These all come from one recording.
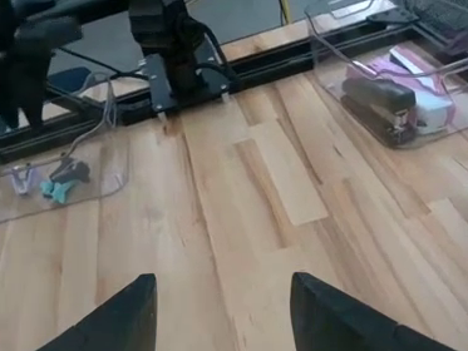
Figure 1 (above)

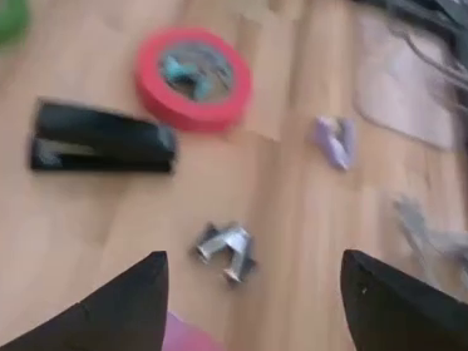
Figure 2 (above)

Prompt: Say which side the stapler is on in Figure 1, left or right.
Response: Right

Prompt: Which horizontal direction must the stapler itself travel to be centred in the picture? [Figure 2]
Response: Right

